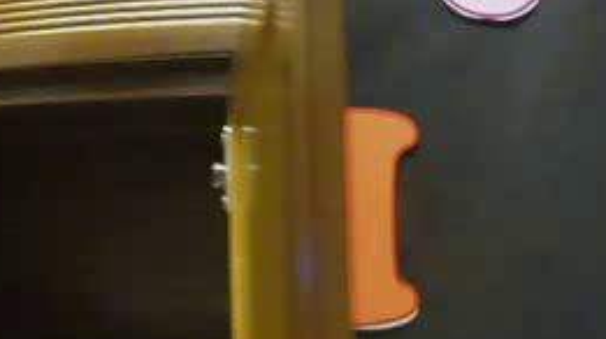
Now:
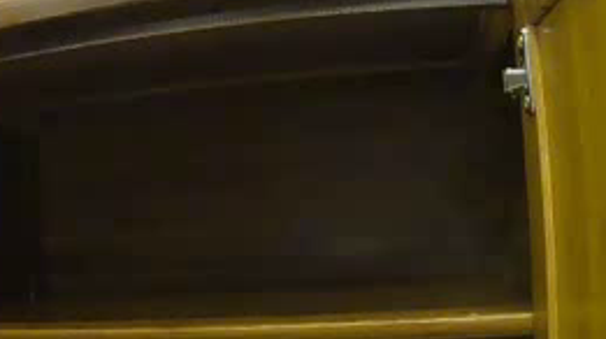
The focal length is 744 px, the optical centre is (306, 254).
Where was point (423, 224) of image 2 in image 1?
[188, 283]
